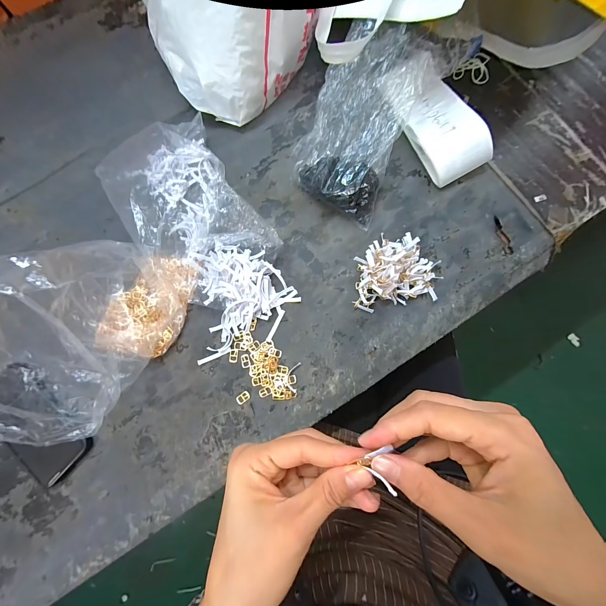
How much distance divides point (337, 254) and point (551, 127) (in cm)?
38.0

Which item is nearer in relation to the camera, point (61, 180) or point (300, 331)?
point (300, 331)

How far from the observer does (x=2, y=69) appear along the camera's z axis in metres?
0.471

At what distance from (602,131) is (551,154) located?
91mm

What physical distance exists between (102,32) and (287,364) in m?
0.693

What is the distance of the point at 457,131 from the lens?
36.5 cm

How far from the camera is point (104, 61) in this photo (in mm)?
480

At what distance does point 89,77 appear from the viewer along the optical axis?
1.550ft

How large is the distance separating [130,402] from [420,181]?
534mm

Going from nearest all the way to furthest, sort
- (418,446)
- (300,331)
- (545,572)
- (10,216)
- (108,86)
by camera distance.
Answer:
(545,572), (418,446), (300,331), (10,216), (108,86)

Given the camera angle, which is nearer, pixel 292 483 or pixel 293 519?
pixel 293 519

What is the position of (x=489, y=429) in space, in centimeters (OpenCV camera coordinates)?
(9.5, 6.4, 13.5)

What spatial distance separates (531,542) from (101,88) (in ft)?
2.492

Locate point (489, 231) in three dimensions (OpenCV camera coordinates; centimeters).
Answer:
(27.6, -10.5, 39.0)

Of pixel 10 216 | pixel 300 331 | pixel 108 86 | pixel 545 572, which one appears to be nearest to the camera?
pixel 545 572

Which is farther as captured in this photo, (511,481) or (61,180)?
(61,180)

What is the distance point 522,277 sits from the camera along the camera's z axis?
1.244 feet

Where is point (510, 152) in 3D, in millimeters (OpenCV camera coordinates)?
(312, -227, 397)

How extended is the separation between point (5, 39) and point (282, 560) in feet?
2.885

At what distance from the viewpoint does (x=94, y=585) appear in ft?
3.710

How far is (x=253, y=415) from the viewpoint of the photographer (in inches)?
14.22

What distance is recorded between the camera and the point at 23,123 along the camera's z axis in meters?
0.452

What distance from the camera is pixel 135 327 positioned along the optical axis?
14.53 inches
